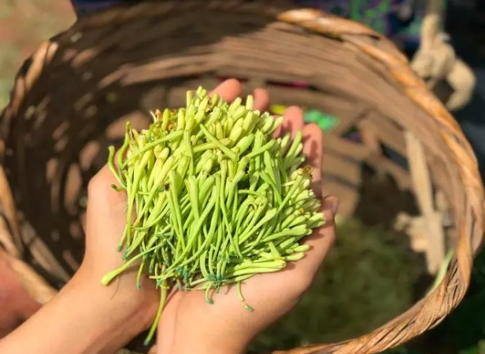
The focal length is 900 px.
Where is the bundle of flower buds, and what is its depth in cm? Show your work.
Pixel: (212, 197)
Edges: (123, 234), (309, 166)
Apparent size = sqrt((309 - 123)^2 + (234 - 166)^2) = 198 px
Actual size ≈ 13.0 cm
Distance from the camera = focal length * actual size / apparent size = 900 * 13.0 / 198 = 59.1 cm
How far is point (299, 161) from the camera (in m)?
0.640
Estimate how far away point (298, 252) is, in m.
0.608
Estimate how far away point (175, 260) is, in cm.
58.8
